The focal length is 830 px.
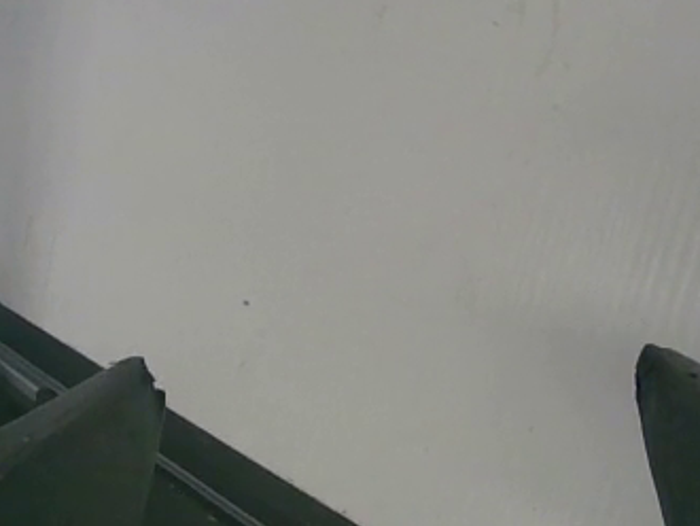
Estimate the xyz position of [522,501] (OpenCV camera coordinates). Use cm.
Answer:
(6.5, 9.0, 30.7)

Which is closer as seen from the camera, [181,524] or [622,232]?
[622,232]

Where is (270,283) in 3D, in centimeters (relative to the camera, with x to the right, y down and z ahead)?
(-3.9, 1.0, 41.9)

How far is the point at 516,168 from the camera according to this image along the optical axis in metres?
0.321

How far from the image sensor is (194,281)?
46.6cm

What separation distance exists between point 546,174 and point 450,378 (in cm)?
9.0

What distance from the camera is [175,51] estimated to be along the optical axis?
0.497 m

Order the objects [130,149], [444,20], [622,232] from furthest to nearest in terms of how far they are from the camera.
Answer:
[130,149], [444,20], [622,232]

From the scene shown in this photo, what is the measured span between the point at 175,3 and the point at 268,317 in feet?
0.689

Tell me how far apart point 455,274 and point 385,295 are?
0.130 ft

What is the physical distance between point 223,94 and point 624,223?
25.2 centimetres

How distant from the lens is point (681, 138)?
0.275 meters

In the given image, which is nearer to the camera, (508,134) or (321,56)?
(508,134)

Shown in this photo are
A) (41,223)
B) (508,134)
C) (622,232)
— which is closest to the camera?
(622,232)

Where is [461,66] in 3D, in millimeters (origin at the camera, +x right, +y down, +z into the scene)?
(47, -82, 344)

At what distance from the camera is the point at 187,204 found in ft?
1.558

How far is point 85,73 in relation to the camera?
57.1 centimetres

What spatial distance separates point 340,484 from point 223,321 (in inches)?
4.55

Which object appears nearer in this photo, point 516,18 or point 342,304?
point 516,18

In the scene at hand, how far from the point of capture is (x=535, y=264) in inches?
12.27

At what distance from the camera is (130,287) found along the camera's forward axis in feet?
1.677

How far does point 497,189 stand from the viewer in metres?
0.326

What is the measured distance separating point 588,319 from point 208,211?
0.783 ft
